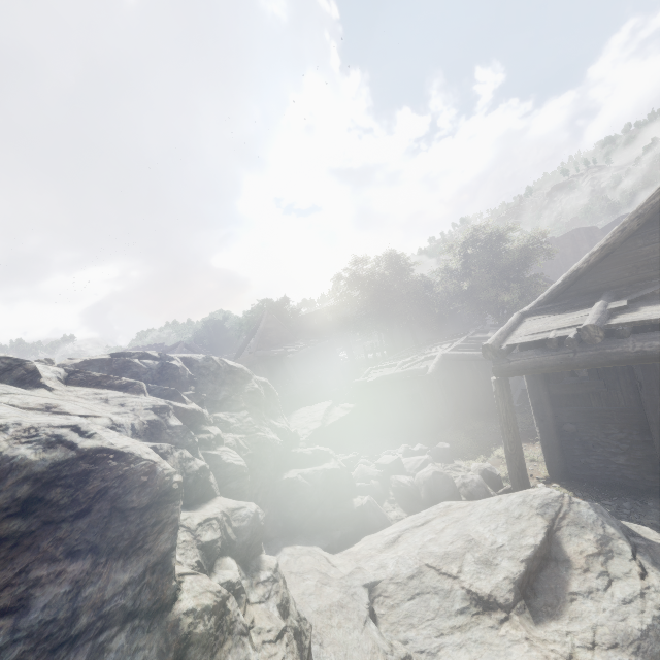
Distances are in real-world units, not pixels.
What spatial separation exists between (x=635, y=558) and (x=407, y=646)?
3.75 m

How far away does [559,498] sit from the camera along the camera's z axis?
6.07 m

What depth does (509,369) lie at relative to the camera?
8.12 meters

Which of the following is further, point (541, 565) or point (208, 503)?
point (541, 565)

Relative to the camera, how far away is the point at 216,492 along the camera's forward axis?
3.51m

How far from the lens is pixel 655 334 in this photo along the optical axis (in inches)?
241

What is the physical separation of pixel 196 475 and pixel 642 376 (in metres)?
9.69

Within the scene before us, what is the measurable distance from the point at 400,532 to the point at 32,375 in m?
6.66

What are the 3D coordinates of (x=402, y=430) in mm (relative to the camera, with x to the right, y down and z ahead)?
(3573, 4942, 16219)

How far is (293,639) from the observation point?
2.60m

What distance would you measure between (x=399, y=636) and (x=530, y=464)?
8341 mm

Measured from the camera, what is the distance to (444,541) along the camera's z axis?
587 cm

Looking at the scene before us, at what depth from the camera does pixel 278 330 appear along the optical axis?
2850cm

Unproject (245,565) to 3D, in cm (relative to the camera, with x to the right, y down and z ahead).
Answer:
(-75, 211, 296)

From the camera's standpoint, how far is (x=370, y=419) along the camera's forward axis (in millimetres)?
17750

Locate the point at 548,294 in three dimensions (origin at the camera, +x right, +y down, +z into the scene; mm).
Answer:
(6093, -994, 9219)

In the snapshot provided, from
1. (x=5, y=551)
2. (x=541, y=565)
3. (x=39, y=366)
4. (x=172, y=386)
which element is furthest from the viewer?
(x=172, y=386)

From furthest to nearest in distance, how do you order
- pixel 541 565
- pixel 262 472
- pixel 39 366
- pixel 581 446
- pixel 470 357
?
pixel 470 357 > pixel 581 446 > pixel 262 472 > pixel 541 565 > pixel 39 366

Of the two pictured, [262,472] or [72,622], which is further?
[262,472]

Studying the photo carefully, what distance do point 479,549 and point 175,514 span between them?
228 inches

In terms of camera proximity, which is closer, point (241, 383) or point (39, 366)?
point (39, 366)

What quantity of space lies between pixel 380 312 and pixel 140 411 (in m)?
29.9

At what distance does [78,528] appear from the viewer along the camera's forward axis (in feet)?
4.07
